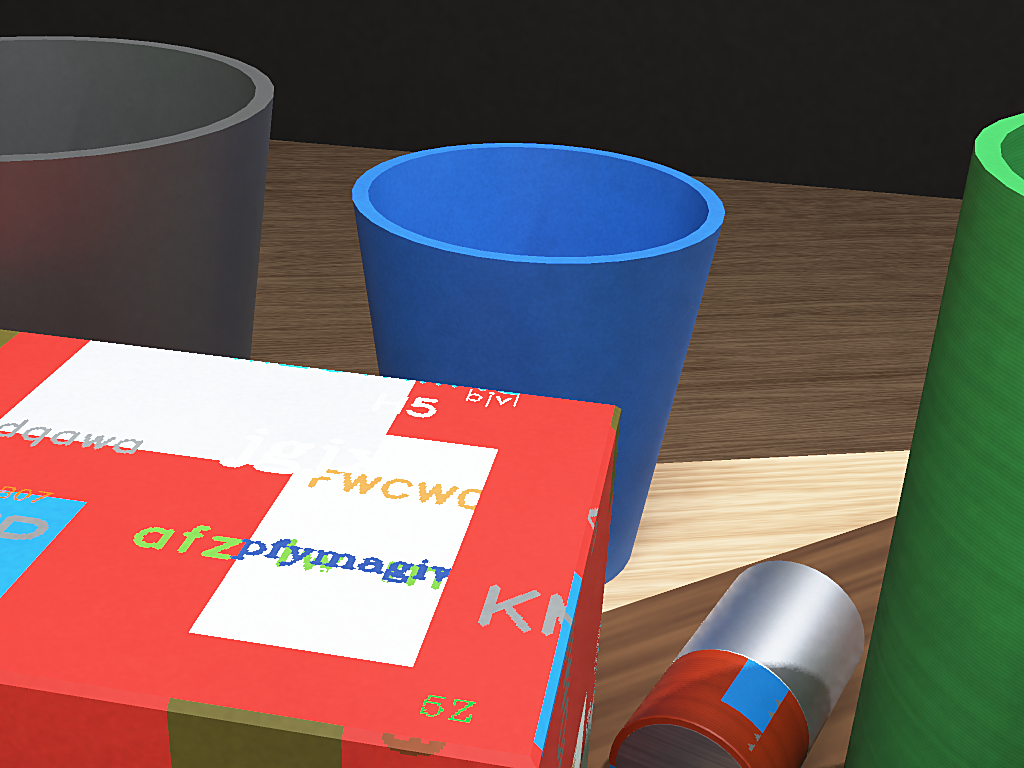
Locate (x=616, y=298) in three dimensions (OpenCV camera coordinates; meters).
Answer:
(0.018, -0.015, 0.225)

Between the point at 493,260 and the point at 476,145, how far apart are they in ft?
0.217

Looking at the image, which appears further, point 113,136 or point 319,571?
point 113,136

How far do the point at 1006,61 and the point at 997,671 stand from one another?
9.928ft

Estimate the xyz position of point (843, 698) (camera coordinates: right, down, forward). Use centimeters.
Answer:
(6.1, 5.8, 24.0)

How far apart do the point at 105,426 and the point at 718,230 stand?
4.92 inches

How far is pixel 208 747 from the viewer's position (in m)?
0.113

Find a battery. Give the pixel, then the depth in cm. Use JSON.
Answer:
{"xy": [750, 677], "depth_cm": 20.4}

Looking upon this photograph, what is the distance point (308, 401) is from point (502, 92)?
3000mm

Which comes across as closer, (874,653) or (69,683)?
(69,683)

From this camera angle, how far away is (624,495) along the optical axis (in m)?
0.257

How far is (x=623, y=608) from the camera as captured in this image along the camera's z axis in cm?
26.2

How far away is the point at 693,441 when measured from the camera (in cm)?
193.3

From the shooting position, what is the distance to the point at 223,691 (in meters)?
0.114

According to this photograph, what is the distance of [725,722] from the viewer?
7.66 inches

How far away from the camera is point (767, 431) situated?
197.2 cm

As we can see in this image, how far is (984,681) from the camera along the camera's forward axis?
158 mm

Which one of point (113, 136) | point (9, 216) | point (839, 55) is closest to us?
point (9, 216)
